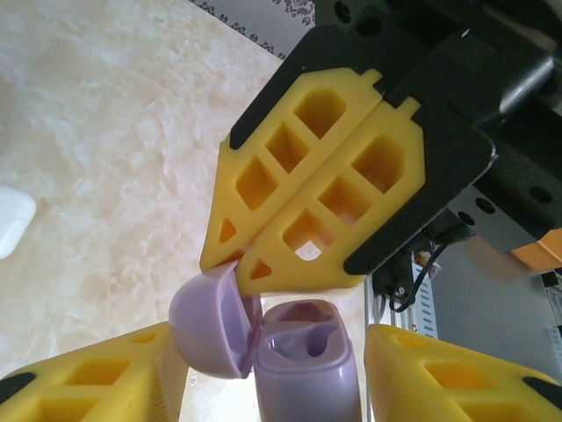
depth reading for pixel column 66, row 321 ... 260 millimetres
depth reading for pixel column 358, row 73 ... 80 millimetres
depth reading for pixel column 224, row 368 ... 71 millimetres
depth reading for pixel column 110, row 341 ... 77 millimetres
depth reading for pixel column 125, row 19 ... 422 millimetres
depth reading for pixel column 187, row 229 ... 346 millimetres
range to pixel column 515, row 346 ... 568 millimetres
